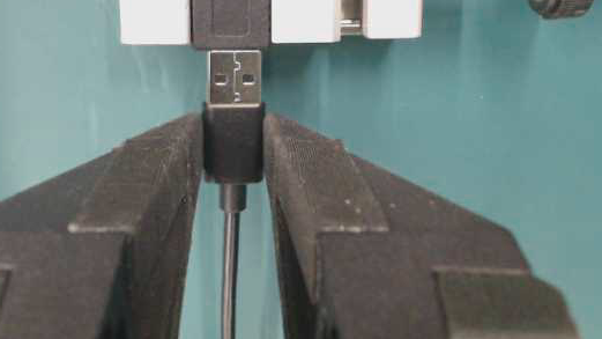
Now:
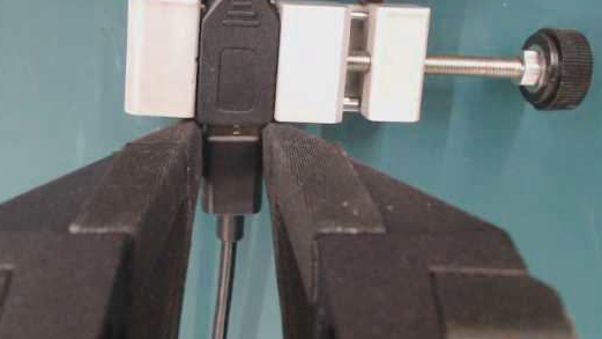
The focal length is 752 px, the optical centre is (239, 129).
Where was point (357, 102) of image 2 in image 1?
[358, 23]
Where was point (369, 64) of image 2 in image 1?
out of view
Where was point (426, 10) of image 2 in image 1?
out of view
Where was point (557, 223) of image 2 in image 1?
[580, 131]
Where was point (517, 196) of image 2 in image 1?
[535, 106]
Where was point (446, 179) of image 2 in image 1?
[459, 96]
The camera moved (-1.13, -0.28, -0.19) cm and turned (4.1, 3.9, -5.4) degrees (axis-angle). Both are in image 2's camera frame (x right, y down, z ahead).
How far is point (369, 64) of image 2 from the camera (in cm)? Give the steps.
In image 1: out of view, so can't triangulate
Depth by eye ≈ 16.8 cm
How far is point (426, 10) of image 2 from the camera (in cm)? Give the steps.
In image 1: out of view, so can't triangulate
Depth by eye ≈ 16.7 cm
